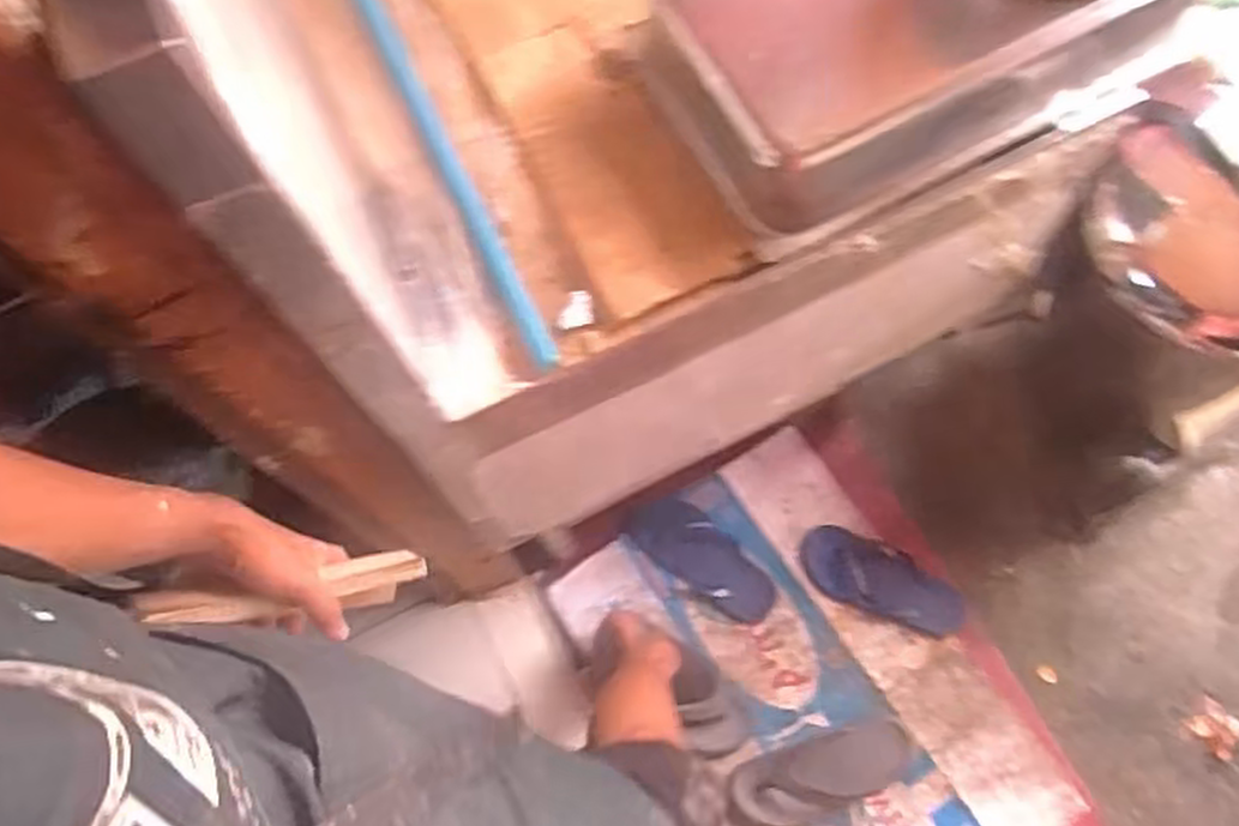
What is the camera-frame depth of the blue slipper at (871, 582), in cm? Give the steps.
Edge pixels: (799, 545), (965, 620)
Physical size across the view: about 27.8 cm
Size in pixels = sqrt((965 - 799)^2 + (620 - 545)^2) = 182 px
Focal length: about 930 px
Depth = focal length * physical size / size in pixels = 930 * 27.8 / 182 = 142.1 cm
